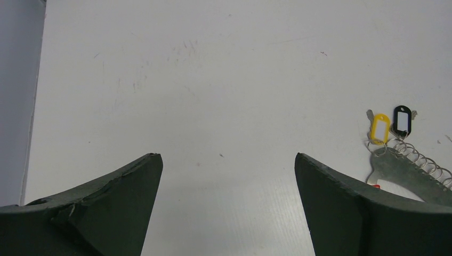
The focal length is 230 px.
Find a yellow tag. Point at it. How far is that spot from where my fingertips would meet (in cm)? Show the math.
Where the fingertips would meet: pixel (226, 158), depth ~ 14.9 cm
Yellow tag: pixel (381, 122), depth ~ 31.8 cm
Forward = object depth - fingertip depth = 31.8 - 14.9 = 16.9 cm
Right of the fingertips ~ 21.3 cm
Down from the fingertips ~ -2.7 cm
Straight-line distance = sqrt(forward**2 + right**2 + down**2) = sqrt(16.9**2 + 21.3**2 + (-2.7)**2) = 27.3 cm
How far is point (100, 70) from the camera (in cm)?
40.8
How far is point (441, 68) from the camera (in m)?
0.333
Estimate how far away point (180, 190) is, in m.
0.325
